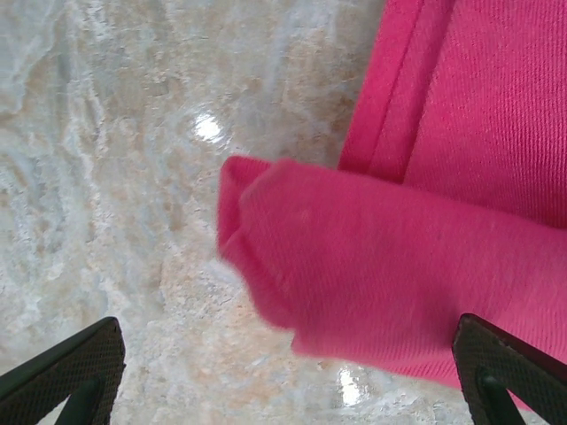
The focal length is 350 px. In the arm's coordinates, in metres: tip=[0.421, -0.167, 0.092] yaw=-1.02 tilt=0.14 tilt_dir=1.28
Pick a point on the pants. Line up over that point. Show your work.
Pants: pixel (390, 266)
Spot straight below the gripper: (293, 299)
Error right in the picture ~ 0.030 m
Error up in the picture ~ 0.013 m
Picture right, in the arm's axes = (cos(yaw), sin(yaw)) = (cos(-1.02), sin(-1.02)) = (0.523, -0.852)
Picture up, in the arm's axes = (-sin(yaw), cos(yaw)) = (0.852, 0.523)
Move = error right * picture right + error up * picture up = 0.030 * (0.523, -0.852) + 0.013 * (0.852, 0.523) = (0.027, -0.019) m
Target = tip + move = (0.421, -0.167) + (0.027, -0.019) = (0.448, -0.186) m
Distance to move = sqrt(0.027**2 + (-0.019)**2) = 0.033 m
Lined up before the move (within 0.02 m)? 0.033 >= 0.02, so no
